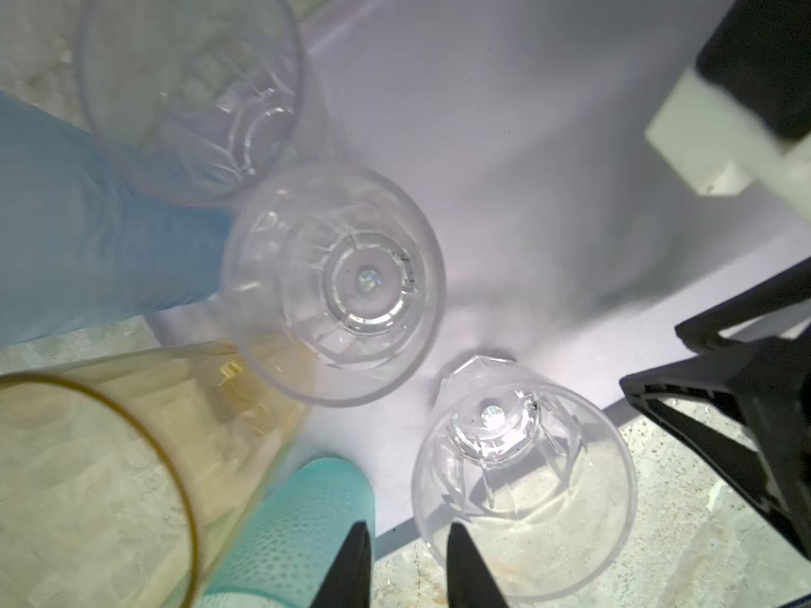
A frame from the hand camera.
### How much more must the gripper move forward for its fingers to be level with the blue tumbler at x=27, y=245, in metres? Number only.
0.040

### Based on the hand-eye camera, up or down to aim at the blue tumbler at x=27, y=245?
up

### If I wanted my jaws lined up with the blue tumbler at x=27, y=245, how far would I slide sideways, in metres? Number only. Positive means right.
-0.102

